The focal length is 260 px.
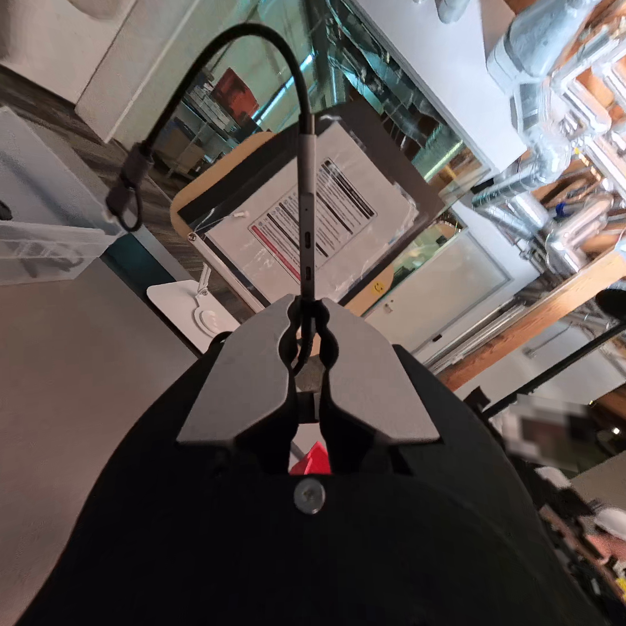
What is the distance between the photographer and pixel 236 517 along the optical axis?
0.047 meters

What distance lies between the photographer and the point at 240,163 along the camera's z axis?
42.4 centimetres

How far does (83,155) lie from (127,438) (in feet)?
9.933

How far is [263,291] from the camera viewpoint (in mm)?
418

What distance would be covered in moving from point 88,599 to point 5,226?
32.3 centimetres

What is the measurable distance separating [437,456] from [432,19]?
3328mm

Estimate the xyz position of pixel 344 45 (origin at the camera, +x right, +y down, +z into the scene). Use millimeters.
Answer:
(412, -3466, 3407)

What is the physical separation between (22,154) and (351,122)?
0.501 meters

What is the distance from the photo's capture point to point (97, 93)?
2475 millimetres

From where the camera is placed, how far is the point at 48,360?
0.893ft

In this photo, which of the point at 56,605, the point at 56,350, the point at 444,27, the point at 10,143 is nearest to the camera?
the point at 56,605

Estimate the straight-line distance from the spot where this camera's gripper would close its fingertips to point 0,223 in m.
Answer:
0.285

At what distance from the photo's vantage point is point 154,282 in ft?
1.598

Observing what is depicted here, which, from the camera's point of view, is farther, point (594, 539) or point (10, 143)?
point (594, 539)

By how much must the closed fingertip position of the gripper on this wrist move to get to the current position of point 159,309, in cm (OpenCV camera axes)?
(-25.7, 0.0, 29.7)

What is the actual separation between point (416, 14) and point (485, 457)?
3331 mm

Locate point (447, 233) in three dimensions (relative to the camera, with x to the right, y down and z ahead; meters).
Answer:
(1.998, -1.177, 3.911)

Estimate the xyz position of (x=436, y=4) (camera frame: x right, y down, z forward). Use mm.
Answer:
(996, -2484, 2114)

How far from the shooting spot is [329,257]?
43.5 cm

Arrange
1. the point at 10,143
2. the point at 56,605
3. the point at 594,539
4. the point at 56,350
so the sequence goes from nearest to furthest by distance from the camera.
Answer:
the point at 56,605 < the point at 56,350 < the point at 10,143 < the point at 594,539

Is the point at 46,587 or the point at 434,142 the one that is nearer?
the point at 46,587

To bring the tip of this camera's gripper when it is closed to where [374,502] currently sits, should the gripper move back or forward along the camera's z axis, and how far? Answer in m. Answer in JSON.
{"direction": "back", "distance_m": 0.096}

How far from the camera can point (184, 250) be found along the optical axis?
2.269m

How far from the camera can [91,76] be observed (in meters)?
2.448

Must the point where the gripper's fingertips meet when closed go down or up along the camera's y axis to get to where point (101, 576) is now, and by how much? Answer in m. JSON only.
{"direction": "down", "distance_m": 0.048}

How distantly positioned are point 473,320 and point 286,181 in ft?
13.867

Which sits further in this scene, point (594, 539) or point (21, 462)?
point (594, 539)
